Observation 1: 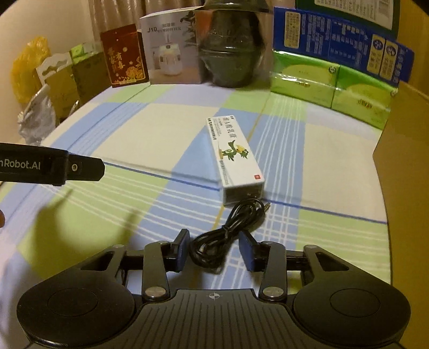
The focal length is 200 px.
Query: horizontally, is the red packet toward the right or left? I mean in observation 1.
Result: Left
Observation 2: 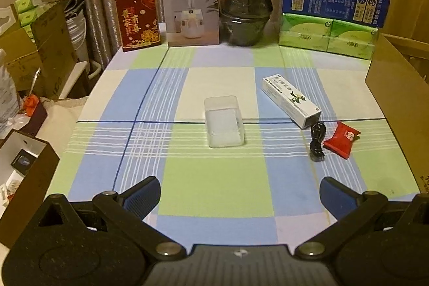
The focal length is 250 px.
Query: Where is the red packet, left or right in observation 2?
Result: Right
